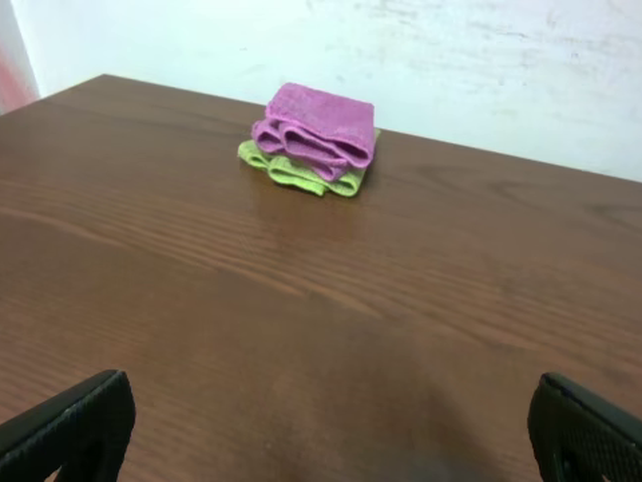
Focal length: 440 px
Tell me if the gripper is on the right or left side of the yellow-green cloth at pixel [288, 172] as shown in the photo. Return JSON.
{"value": "right"}
Does the purple cloth at pixel [317, 129] sit within 1.5 inches of the gripper's aim axis? Return JSON.
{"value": true}
